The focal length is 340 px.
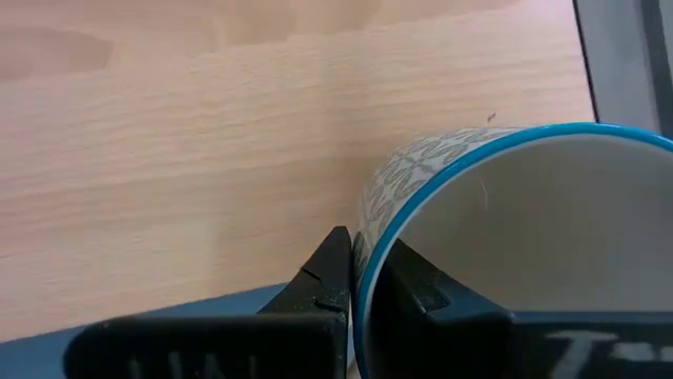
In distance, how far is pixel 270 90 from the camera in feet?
0.595

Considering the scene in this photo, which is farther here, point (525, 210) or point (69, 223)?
point (69, 223)

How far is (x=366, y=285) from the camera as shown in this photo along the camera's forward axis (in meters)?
0.078

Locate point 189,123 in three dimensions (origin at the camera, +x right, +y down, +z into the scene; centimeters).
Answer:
(-7.5, -3.3, 17.7)

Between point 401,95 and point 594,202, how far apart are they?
11.0 centimetres

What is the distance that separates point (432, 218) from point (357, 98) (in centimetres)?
8.8

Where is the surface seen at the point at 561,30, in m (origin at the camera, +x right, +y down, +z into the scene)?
(0.134, -0.094, 0.200)

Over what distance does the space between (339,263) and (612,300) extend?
94mm

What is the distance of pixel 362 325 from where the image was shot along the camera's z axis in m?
0.077

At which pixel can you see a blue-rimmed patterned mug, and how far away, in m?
(494, 242), 0.124 m

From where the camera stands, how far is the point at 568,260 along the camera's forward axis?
0.114 m

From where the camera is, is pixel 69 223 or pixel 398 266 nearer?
pixel 398 266

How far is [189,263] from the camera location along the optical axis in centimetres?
17.6

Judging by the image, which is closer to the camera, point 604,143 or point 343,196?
point 604,143

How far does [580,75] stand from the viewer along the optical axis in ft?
0.660

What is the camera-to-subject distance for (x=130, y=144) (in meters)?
0.173

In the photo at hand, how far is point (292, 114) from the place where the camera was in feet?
0.599

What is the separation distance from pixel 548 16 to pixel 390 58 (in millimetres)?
101
